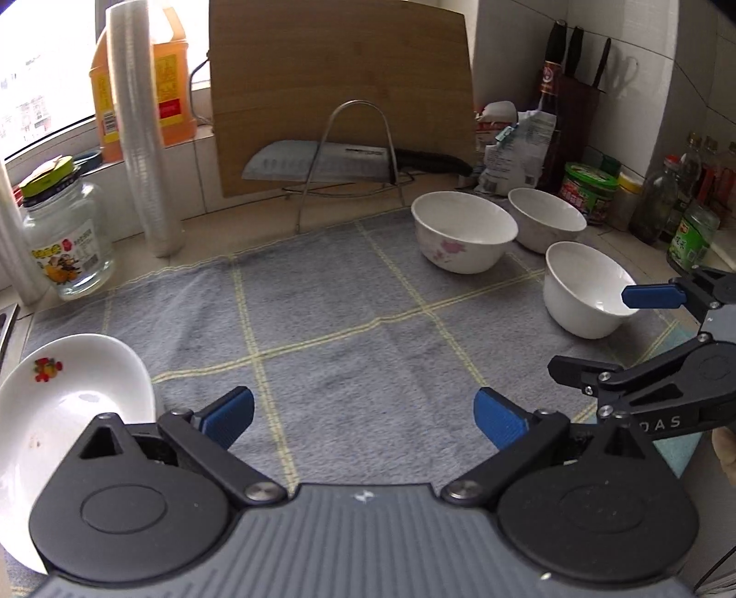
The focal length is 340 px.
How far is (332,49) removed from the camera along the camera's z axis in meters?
0.32

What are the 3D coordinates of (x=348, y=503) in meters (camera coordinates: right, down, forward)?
(-0.003, 0.034, 0.054)

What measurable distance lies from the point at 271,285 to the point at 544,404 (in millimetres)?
266

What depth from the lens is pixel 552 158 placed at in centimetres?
48.9

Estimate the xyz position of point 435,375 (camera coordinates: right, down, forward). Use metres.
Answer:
(0.055, 0.051, 0.256)

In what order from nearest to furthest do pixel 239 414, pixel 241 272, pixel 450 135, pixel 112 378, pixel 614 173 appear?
pixel 239 414 → pixel 112 378 → pixel 241 272 → pixel 450 135 → pixel 614 173

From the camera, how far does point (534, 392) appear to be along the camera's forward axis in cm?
24.5

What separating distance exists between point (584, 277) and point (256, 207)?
42.3 cm

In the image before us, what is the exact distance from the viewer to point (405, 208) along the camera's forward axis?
44.8cm

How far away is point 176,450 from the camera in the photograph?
0.08m

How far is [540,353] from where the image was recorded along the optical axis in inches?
10.82

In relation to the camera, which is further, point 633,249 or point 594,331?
point 633,249

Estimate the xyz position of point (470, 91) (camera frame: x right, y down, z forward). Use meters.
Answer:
(0.155, -0.317, 0.409)

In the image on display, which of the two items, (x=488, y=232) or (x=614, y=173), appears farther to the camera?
(x=614, y=173)

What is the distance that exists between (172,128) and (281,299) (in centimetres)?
27.8

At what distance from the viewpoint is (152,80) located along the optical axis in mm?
236

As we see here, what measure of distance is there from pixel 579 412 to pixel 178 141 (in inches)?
20.78

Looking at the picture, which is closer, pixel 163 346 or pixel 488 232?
pixel 163 346

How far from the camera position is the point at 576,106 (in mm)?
445

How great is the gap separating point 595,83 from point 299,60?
525mm

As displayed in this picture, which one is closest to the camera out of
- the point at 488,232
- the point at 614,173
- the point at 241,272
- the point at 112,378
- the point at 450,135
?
the point at 112,378

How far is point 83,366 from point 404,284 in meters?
0.30

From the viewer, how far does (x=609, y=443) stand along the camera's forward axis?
68 millimetres
